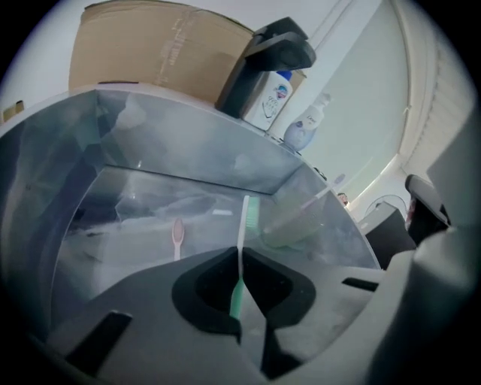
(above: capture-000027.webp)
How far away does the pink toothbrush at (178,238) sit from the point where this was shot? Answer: Around 5.2 inches.
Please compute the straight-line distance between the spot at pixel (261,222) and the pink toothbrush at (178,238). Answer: It comes to 6.4 inches.
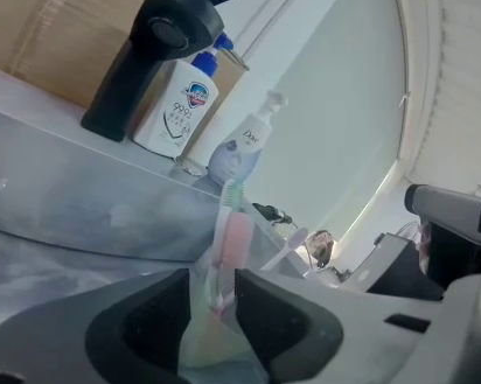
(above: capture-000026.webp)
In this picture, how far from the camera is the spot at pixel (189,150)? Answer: Looks like 12.0 inches.
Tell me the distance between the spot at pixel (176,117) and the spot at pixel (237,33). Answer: About 9.2 inches.
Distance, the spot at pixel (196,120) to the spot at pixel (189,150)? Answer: My estimate is 3.9 inches.
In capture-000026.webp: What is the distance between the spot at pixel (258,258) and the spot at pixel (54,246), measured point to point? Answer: It comes to 9.7 inches.
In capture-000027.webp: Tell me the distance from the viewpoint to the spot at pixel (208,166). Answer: Around 8.0 inches.
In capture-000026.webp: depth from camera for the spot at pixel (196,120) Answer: Estimated at 8.5 inches.
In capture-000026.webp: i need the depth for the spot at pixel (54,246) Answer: Approximately 5.0 inches.
